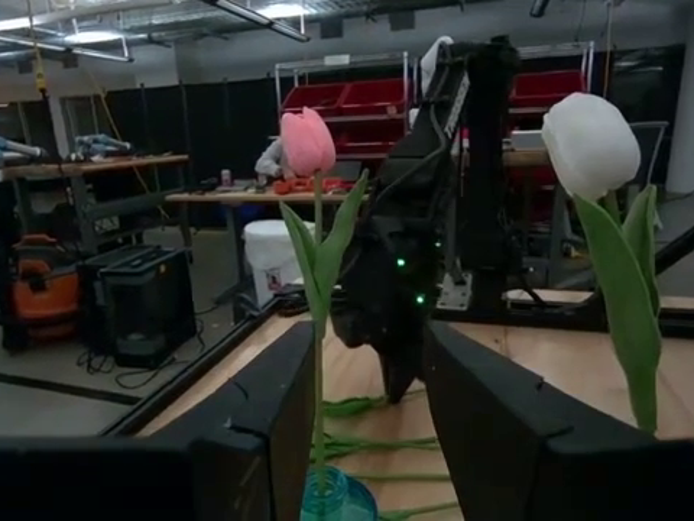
**Question:** Which piece, right or left, would the teal vase at (x=349, y=500) land in if the picture were sliced top to bottom at a point between the white tulip at (x=589, y=139) and the teal vase at (x=349, y=500)?
**Answer:** left

**Question:** Would the long leaf at (x=615, y=272) need a longer hook than the teal vase at (x=349, y=500) to pull it in to the camera?
**Answer:** no

**Question:** If the arm must grab whichever item is horizontally nearer the left edge of the image, which does it take, the teal vase at (x=349, y=500) or the long leaf at (x=615, y=272)?
**Answer:** the teal vase

**Question:** Camera's-eye view: which sideways move, left or right, would carry the gripper clear of the white tulip at (x=589, y=139)?
**Answer:** left

**Question:** Dragging both straight at the camera, does the long leaf at (x=615, y=272) reach it before the teal vase at (x=349, y=500)?
**Answer:** yes

